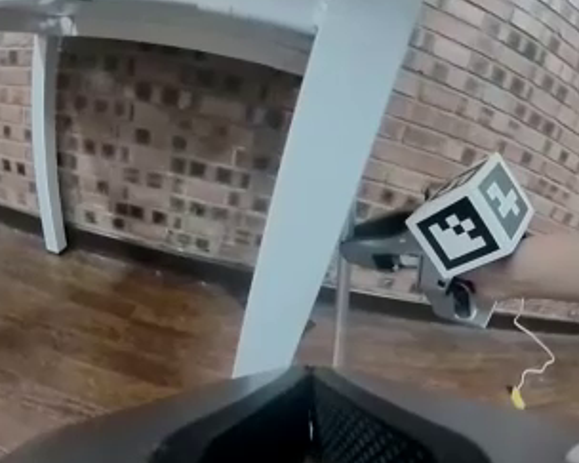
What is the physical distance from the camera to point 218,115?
71.5 centimetres

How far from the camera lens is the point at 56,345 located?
59.2 centimetres

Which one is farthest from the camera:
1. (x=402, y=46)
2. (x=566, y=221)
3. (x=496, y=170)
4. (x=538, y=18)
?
(x=566, y=221)

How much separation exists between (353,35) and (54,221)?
3.449 ft

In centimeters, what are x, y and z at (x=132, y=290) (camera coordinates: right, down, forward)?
(-49.1, 18.5, 83.5)

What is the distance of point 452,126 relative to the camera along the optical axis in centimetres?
70.5

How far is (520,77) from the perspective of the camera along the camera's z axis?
620 mm

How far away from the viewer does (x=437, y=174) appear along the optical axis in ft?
2.52

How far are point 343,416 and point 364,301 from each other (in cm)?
94.4

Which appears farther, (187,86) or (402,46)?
(187,86)

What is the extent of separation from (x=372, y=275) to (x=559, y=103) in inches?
33.00

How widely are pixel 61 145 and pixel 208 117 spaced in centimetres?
50.0

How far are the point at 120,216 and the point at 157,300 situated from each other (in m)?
0.29

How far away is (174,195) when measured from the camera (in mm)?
823

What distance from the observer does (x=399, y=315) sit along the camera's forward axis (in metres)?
1.00

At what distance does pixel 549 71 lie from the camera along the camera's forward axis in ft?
1.97

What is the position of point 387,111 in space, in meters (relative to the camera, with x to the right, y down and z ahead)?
(0.257, -0.318, 0.697)

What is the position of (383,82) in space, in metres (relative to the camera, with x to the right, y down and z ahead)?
(0.052, -0.084, 0.145)

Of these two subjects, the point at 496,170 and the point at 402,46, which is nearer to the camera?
the point at 402,46

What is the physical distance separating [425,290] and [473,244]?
0.08m

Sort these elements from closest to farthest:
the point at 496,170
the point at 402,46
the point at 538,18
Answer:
the point at 402,46 < the point at 496,170 < the point at 538,18

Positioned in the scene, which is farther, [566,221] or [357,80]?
[566,221]

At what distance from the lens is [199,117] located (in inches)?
28.23
